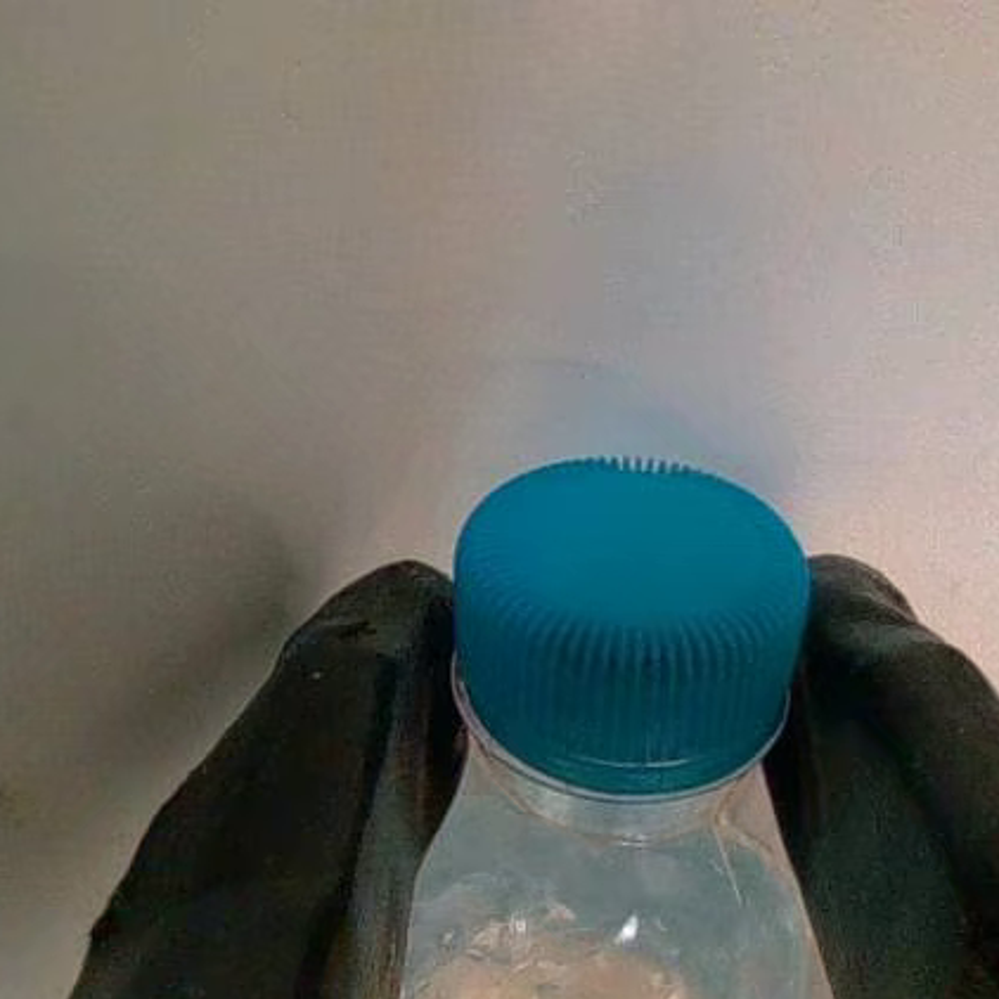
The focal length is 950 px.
Operator: Teleop here, how wide is the blue cap near (x=633, y=619) so I can set the jaws?
[A] 4.6 cm
[B] 3.0 cm
Robot: B
Operator: What's the camera's distance to the blue cap near (x=633, y=619)?
[A] 12.2 cm
[B] 7.5 cm
Robot: B
